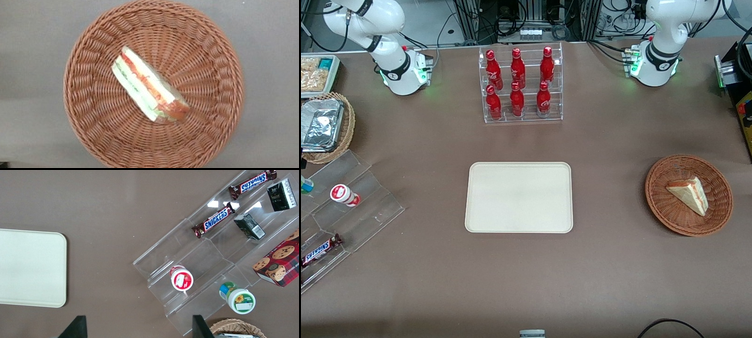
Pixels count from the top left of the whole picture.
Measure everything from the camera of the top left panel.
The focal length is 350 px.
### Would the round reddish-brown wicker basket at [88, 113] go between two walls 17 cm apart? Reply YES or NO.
NO

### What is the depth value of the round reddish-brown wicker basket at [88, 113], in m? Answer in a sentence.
The round reddish-brown wicker basket at [88, 113] lies at roughly 0.61 m from the camera.

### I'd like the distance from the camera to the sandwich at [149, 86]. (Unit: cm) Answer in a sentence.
From the viewpoint of this photo, the sandwich at [149, 86] is 52 cm away.

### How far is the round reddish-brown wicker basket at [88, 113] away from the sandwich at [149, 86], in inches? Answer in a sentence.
The distance separating the round reddish-brown wicker basket at [88, 113] and the sandwich at [149, 86] is roughly 6 in.

